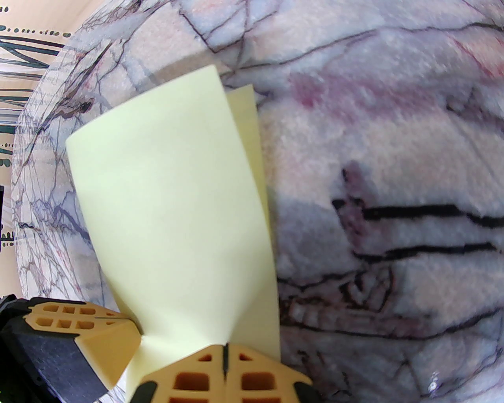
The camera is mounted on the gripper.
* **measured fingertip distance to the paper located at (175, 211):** 0.051m
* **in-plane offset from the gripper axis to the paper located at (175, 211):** left 0.022m; up 0.037m
